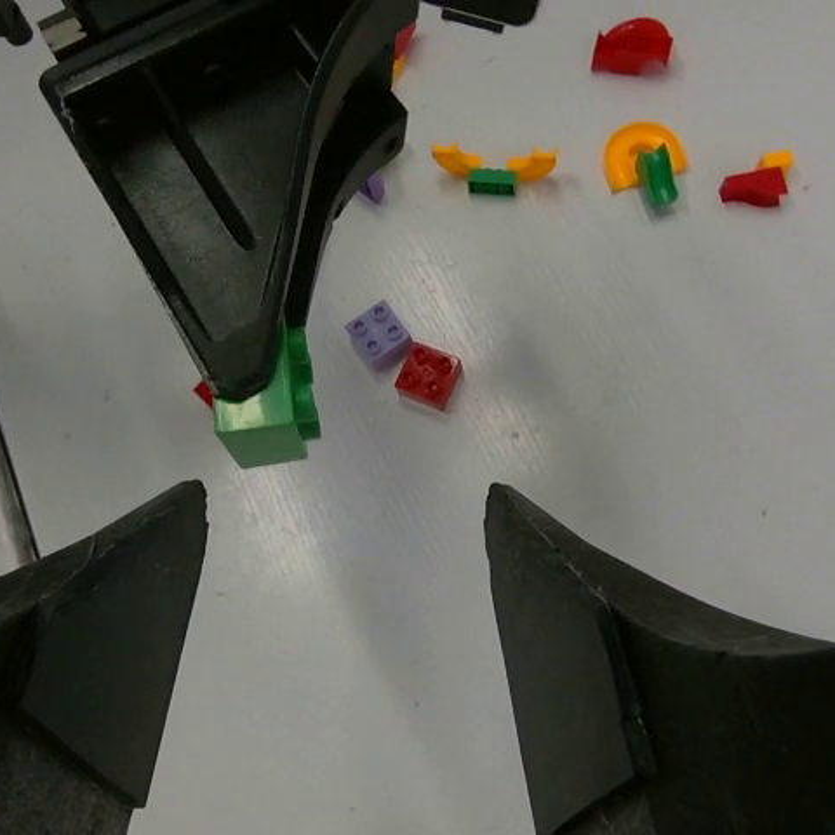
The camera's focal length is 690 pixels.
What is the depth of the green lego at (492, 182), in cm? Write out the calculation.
Real span ≈ 3.2 cm
Edges: (468, 182), (517, 182)
Span in the image = 517 - 468 = 49 px
Depth = focal length · real span / span in the image = 690 · 3.2 / 49 = 45.1 cm
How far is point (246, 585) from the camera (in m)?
0.43
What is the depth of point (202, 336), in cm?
16.1
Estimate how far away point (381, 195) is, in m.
0.47
